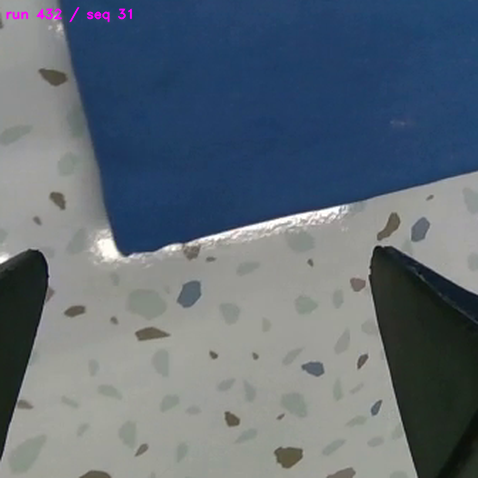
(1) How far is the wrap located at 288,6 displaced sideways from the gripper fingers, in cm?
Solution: 3.4 right
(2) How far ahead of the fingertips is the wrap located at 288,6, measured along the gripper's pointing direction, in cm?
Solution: 16.8
